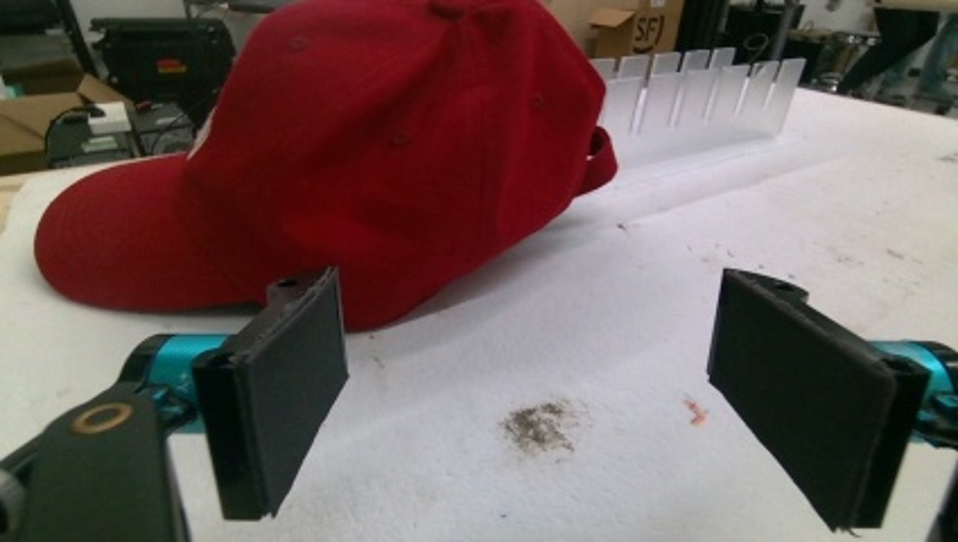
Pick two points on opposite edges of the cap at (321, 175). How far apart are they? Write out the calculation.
True span ≈ 12.5 cm
Edges: (241, 51), (408, 309)
Apparent span = √((408 - 241)² + (309 - 51)²) = 307 px
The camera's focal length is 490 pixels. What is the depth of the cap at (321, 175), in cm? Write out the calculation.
Depth = focal length × true span / apparent span = 490 × 12.5 / 307 = 20.0 cm
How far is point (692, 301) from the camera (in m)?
0.226
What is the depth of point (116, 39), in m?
2.089
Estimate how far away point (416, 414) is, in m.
0.167
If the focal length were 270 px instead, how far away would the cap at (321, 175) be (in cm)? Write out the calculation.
Depth = focal length × true span / apparent span = 270 × 12.5 / 307 = 11.0 cm
